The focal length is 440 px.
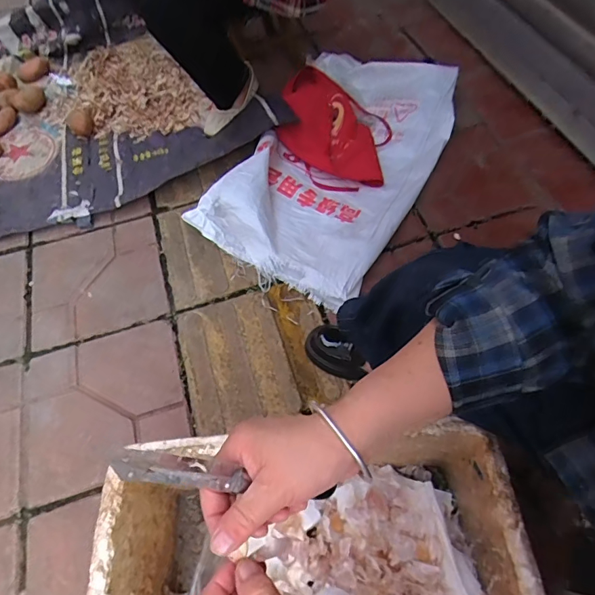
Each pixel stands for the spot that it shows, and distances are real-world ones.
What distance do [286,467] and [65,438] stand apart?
68.4 centimetres

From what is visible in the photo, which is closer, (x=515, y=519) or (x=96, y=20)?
(x=515, y=519)

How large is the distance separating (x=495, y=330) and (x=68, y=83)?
1.544 meters

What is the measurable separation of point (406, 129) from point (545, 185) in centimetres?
38.6

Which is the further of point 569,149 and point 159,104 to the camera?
point 159,104

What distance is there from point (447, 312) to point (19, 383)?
2.869 feet

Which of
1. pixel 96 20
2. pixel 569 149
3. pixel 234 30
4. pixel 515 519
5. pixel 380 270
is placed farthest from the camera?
pixel 96 20

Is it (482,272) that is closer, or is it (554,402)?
(482,272)

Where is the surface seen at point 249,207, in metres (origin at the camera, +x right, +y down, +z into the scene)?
(-0.102, -0.194, 0.936)

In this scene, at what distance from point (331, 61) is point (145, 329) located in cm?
90.8

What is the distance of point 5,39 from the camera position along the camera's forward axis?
4.685ft

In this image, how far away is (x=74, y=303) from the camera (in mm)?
964

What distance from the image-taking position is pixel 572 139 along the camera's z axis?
103.7 centimetres

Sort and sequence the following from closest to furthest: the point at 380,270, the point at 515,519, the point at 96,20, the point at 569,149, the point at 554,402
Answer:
the point at 554,402 → the point at 515,519 → the point at 380,270 → the point at 569,149 → the point at 96,20

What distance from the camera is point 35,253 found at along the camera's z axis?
3.386ft

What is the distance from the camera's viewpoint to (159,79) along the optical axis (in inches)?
52.97

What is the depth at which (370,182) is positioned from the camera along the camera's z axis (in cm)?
106.4

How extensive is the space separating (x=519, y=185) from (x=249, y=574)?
1156 millimetres

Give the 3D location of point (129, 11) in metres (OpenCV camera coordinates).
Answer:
(-0.563, -0.956, 1.459)

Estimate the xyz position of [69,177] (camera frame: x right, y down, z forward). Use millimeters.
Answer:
(-611, -322, 1169)

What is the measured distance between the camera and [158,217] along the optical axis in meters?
1.082

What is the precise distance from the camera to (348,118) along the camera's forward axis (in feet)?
3.815

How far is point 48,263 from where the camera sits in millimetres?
1021
